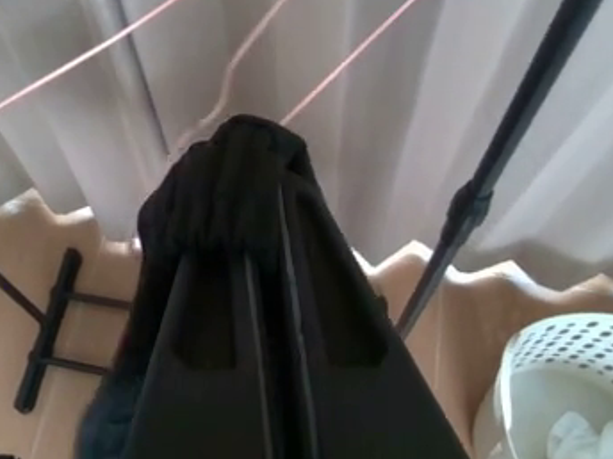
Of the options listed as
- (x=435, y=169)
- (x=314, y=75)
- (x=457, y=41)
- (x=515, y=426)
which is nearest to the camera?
(x=457, y=41)

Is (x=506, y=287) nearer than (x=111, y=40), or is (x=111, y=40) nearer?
(x=111, y=40)

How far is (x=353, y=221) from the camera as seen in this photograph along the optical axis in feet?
4.115

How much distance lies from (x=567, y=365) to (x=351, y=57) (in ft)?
2.683

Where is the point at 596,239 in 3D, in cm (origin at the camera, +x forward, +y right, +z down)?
(120.1, 54.4, 1.7)

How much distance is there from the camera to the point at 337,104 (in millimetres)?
934

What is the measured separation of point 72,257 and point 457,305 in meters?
0.935

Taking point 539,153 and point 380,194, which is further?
point 380,194

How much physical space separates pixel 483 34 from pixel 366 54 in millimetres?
150

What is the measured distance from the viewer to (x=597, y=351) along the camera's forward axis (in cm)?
119.2

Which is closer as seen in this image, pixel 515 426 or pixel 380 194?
pixel 380 194

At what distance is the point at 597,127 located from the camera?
889mm

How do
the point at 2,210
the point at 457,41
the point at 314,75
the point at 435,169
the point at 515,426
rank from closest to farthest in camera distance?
the point at 457,41 < the point at 314,75 < the point at 435,169 < the point at 515,426 < the point at 2,210

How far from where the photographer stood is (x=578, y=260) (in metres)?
1.305

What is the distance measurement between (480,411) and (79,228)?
103.5 centimetres

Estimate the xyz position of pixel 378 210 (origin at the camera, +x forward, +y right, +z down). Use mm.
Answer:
(1153, 134, -37)

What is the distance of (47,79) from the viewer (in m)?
0.865

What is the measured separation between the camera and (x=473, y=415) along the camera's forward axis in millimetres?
1295

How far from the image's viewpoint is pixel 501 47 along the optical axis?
810mm

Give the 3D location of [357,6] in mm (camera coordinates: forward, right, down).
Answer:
(744, 62, -284)

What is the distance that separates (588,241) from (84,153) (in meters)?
0.994

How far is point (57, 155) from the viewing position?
1.171 metres

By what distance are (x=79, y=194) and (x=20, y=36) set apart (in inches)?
22.85
